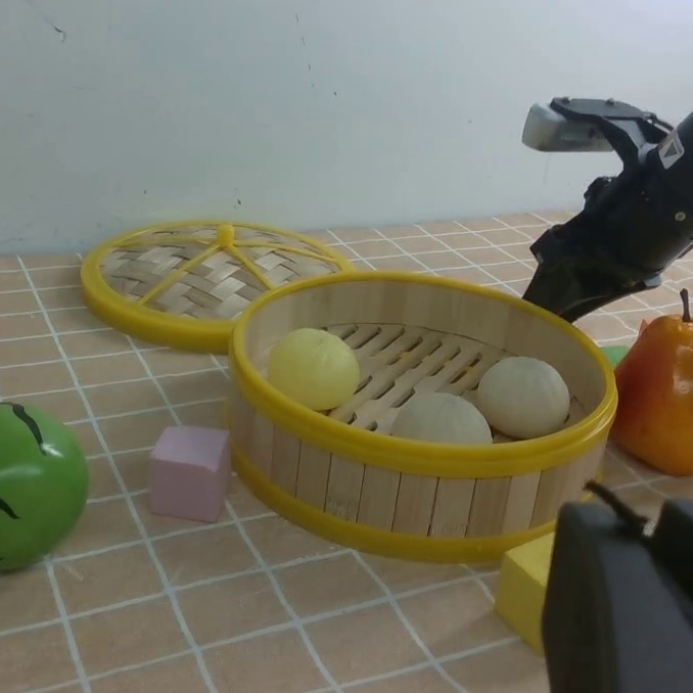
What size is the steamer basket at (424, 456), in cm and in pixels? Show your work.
Actual size ≈ 19.4 cm
Opposite edges: (236, 399), (607, 436)
Size in pixels = √((607 − 236)² + (436 − 399)²) = 373 px
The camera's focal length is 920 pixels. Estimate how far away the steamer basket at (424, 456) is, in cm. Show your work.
Distance from the camera = focal length × actual size ÷ size in pixels = 920 × 19.4 ÷ 373 = 47.8 cm
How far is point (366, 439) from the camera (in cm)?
44.6
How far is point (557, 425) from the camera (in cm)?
50.5
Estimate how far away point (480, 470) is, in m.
0.44
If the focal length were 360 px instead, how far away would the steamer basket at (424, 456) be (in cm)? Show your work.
Distance from the camera = focal length × actual size ÷ size in pixels = 360 × 19.4 ÷ 373 = 18.7 cm
